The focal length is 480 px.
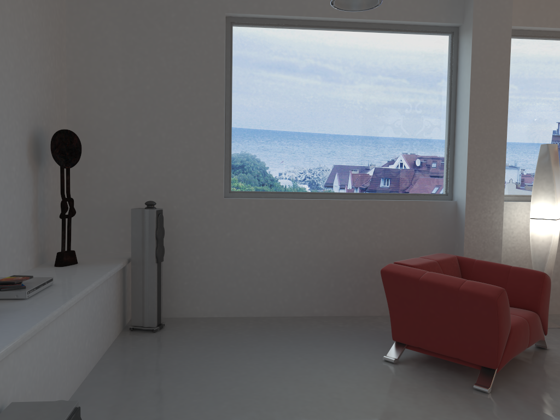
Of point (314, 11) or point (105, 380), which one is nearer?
point (105, 380)

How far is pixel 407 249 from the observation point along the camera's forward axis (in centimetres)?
502

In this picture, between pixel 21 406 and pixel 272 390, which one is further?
pixel 272 390

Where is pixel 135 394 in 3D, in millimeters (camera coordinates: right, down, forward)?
(-930, 1187, 3118)

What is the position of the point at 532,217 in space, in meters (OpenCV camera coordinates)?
(2.47, 0.08, 4.74)

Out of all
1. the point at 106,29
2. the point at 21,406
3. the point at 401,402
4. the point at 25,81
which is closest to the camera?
the point at 21,406

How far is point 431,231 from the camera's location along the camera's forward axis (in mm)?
5028

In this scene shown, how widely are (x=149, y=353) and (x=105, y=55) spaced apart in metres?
2.81

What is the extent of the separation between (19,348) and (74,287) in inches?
37.3

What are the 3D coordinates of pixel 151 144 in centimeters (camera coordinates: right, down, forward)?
(-126, -64, 473)

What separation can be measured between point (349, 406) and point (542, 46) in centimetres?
433

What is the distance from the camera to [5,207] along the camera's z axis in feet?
11.2

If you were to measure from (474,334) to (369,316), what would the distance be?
5.56ft

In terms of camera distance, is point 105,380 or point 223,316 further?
point 223,316

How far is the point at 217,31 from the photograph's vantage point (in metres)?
4.72

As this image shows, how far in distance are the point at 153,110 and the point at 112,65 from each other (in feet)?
1.86

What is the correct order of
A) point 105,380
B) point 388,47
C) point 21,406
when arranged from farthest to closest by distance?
point 388,47 > point 105,380 > point 21,406

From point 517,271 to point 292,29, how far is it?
3.10 m

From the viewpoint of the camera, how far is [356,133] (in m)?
5.03

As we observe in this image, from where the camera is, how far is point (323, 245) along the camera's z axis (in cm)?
494

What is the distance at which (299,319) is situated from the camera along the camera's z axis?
15.9 ft

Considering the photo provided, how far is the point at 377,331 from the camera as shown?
452 cm

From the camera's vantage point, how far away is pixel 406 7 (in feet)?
15.9
